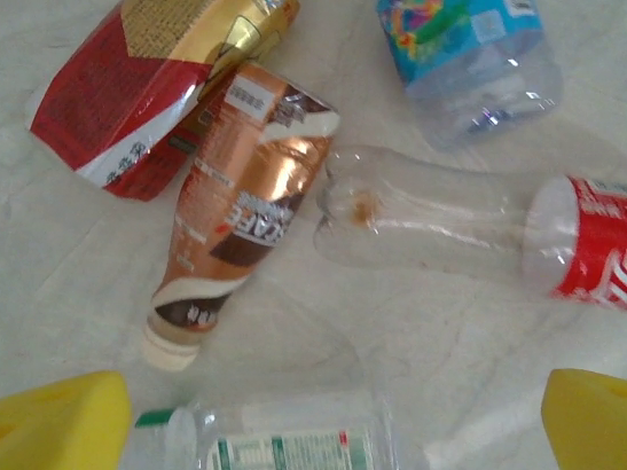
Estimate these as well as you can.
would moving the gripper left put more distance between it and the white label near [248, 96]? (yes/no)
No
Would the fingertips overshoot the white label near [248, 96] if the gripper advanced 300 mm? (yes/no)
Yes
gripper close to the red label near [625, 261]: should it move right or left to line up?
right
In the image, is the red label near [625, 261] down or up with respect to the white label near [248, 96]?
down
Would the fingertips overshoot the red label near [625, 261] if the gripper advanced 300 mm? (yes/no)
Yes
